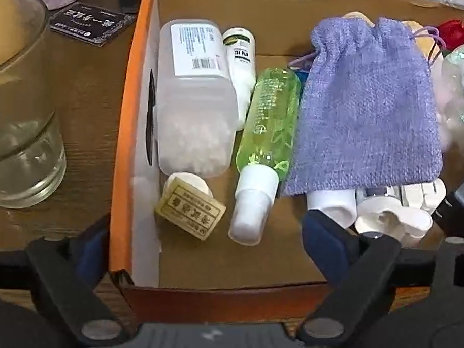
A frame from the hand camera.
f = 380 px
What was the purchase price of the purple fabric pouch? Cannot be determined from the photo.
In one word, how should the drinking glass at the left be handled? Carefully
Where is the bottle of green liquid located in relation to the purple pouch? The bottle of green liquid is immediately to the left of the purple pouch, inside the box.
The purple drawstring pouch @ [367, 110] or the orange-rimmed cardboard box @ [133, 101]: which one is nearer the camera? The closer one is the orange-rimmed cardboard box.
